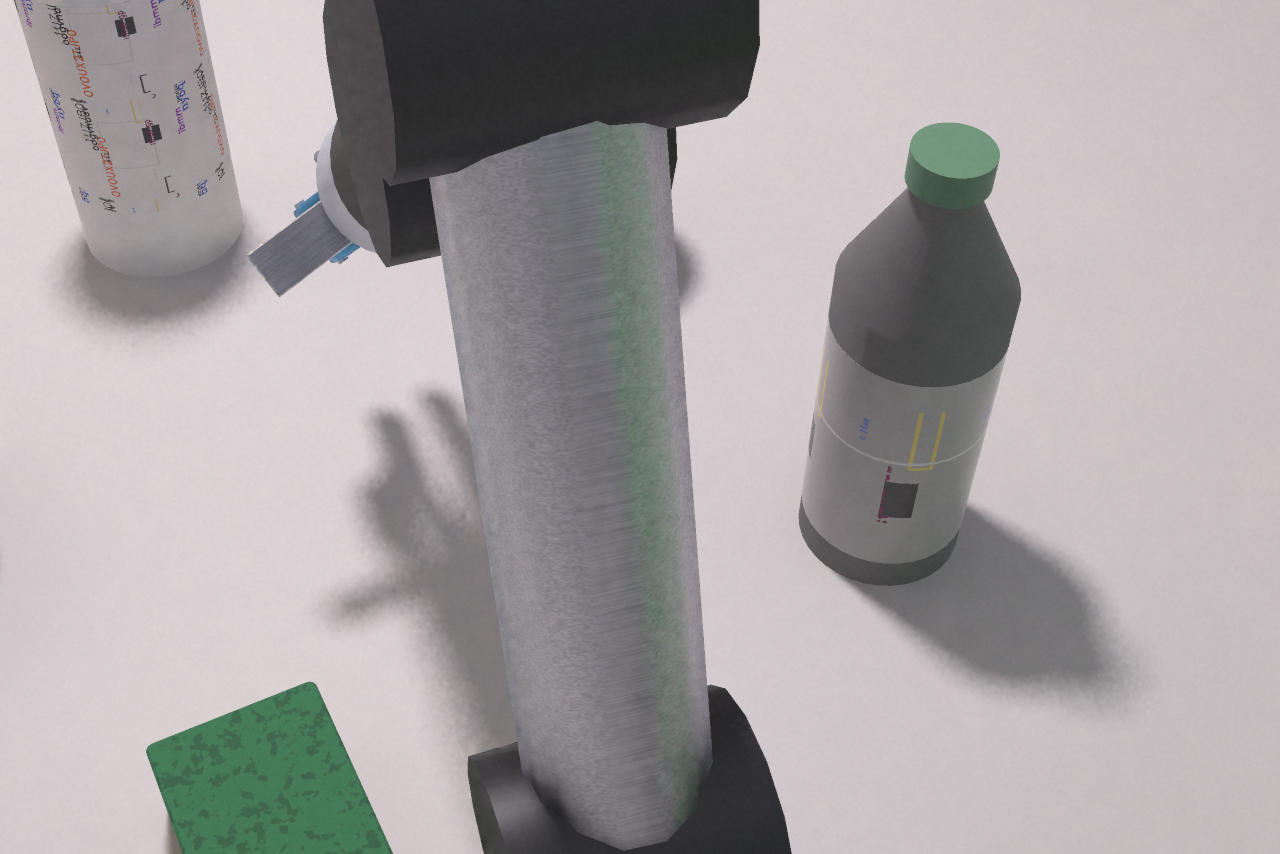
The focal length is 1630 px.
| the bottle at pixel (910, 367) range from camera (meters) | 0.576 |
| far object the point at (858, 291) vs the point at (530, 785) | point at (858, 291) |
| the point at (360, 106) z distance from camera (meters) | 0.340 |
